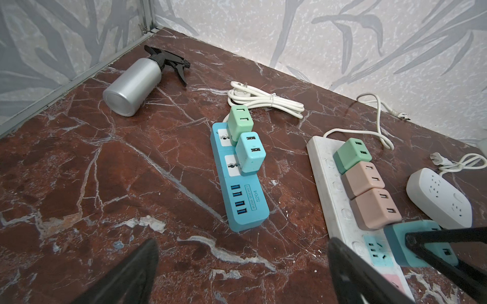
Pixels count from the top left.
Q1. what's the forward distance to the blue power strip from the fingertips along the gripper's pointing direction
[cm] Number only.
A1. 10.6

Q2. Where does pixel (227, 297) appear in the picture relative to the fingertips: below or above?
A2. below

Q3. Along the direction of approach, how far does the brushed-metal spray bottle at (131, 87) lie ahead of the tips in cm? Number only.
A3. 22.8

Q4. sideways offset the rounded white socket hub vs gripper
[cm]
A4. 36.8 to the right

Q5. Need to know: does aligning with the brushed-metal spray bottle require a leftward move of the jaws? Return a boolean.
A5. true

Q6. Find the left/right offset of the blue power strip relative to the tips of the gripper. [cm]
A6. 0.5 to the right

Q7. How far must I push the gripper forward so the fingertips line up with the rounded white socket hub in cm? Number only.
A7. 18.1

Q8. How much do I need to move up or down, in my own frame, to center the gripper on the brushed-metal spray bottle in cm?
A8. 5.1 up

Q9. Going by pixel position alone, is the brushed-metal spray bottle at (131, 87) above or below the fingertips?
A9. above

